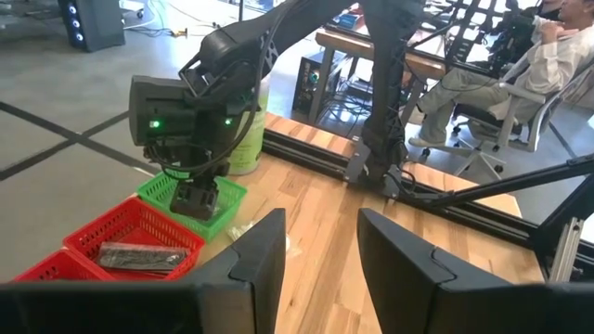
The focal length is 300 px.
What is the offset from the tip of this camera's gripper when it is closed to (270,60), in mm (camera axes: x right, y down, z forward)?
(-44, -148, 244)

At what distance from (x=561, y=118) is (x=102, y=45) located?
5391mm

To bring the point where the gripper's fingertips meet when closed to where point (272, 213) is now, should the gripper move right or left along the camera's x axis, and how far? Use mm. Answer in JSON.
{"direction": "left", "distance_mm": 19}

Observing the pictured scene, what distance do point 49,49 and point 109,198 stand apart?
2347 millimetres

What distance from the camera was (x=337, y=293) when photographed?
466 millimetres

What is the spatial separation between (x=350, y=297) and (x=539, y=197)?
2.44 meters

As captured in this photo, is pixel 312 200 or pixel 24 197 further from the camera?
pixel 24 197

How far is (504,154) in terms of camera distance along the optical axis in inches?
104.93

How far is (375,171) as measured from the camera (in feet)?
2.14

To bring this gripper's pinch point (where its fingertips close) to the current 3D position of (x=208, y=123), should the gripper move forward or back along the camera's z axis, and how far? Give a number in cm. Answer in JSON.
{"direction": "forward", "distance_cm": 26.1}

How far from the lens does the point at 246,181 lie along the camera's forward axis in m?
0.64

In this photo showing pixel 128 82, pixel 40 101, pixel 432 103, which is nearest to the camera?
pixel 432 103

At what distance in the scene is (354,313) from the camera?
446 millimetres

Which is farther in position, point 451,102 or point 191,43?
point 191,43

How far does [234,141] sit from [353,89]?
8.023 ft

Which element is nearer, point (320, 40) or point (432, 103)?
point (320, 40)

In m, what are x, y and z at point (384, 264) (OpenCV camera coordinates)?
(0.023, 0.026, 0.081)

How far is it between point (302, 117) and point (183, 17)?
2.94 metres

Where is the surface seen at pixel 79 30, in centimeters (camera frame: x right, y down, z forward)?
(-216.5, -137.9, 293.0)

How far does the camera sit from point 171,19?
13.505ft

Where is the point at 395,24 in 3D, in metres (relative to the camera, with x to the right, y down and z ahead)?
(0.138, -0.207, 0.425)

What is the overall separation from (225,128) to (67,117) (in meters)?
2.36

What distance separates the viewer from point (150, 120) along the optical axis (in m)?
0.32

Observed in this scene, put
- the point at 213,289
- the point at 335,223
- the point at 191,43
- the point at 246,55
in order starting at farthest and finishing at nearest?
the point at 191,43
the point at 335,223
the point at 246,55
the point at 213,289

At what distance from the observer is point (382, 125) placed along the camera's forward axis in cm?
57.5

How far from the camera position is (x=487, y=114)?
199.2 cm

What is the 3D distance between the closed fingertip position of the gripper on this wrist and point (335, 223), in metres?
0.48
